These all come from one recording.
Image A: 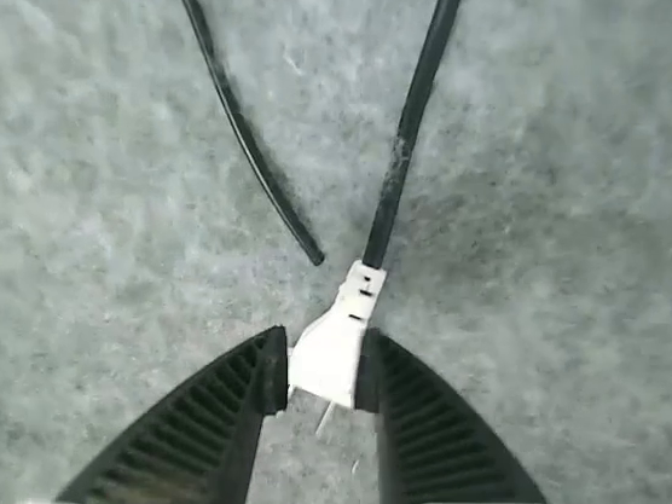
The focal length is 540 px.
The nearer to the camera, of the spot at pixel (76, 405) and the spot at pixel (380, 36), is the spot at pixel (380, 36).
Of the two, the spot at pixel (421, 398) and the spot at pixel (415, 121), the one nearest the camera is the spot at pixel (421, 398).
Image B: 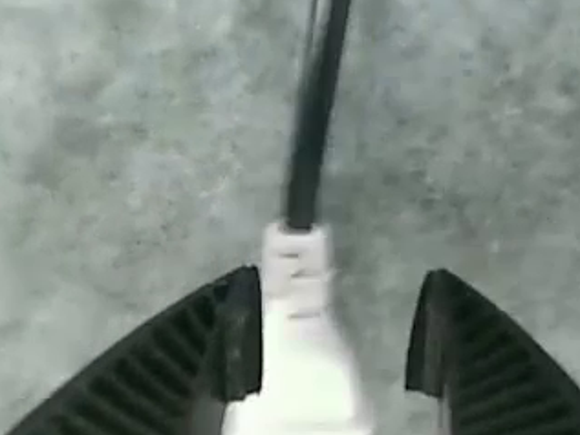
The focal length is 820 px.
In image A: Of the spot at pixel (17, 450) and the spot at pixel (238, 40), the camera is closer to the spot at pixel (238, 40).
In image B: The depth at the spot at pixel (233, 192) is 13.7 cm.
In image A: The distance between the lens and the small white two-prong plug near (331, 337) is 15.4 cm.
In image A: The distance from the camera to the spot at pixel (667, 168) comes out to 15.0 cm.
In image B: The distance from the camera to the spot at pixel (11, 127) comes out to 13.2 cm.
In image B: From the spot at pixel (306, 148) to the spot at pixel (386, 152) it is 1.3 cm.
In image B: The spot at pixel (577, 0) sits 12.5 cm from the camera.
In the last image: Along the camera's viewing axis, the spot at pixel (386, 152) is 13.4 cm out.
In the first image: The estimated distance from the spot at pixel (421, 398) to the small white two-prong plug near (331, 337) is 5.1 cm.
